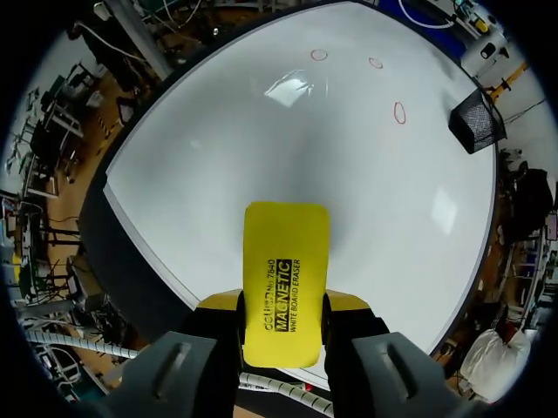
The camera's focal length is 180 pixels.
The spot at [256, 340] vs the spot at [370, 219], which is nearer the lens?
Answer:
The spot at [256, 340].
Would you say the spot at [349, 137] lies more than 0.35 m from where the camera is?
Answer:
No.
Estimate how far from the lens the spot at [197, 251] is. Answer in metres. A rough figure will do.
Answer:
About 0.18 m.
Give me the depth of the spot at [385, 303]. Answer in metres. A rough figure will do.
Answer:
About 0.17 m.
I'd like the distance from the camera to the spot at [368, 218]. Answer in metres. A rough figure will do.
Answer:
About 0.18 m.
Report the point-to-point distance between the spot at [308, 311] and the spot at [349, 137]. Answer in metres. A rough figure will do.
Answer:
About 0.18 m.
